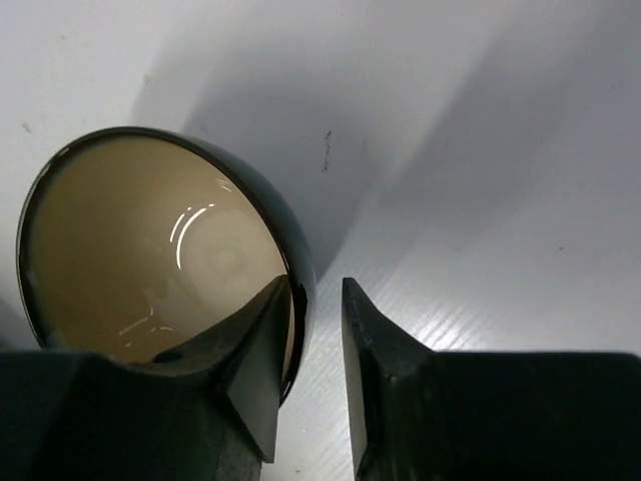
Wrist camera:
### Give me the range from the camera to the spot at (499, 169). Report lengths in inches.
6.3

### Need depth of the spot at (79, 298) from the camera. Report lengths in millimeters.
168

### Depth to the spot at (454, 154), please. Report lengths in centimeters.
16.4

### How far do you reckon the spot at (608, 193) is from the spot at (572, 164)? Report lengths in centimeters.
1.8

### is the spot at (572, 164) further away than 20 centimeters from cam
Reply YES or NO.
NO.

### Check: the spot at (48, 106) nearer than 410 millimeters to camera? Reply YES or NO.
YES.

